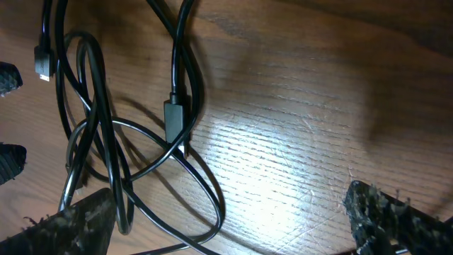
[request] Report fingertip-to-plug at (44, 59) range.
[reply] 16.5 cm
